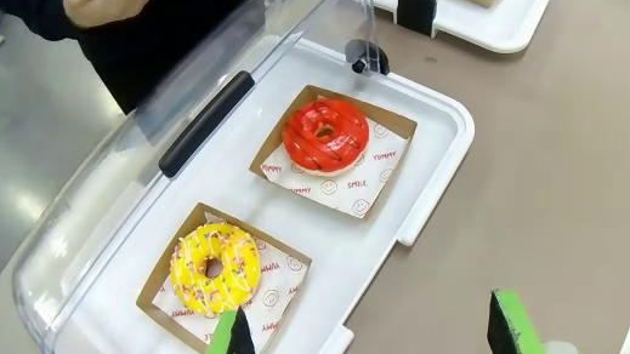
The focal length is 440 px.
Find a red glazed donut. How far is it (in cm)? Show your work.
Position in the image: (328, 132)
Edge pixels: (297, 164), (354, 107)
Size in the image = √((354 - 297)² + (164 - 107)²) = 81 px
True size ≈ 9.2 cm
Depth = focal length × true size / size in the image = 440 × 9.2 / 81 = 50.0 cm
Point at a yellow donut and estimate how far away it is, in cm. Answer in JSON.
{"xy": [206, 296], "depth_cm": 39.2}
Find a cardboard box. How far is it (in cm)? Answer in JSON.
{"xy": [160, 272], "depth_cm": 41.7}
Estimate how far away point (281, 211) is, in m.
0.46
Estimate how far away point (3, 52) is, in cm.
208.7
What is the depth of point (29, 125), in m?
1.76
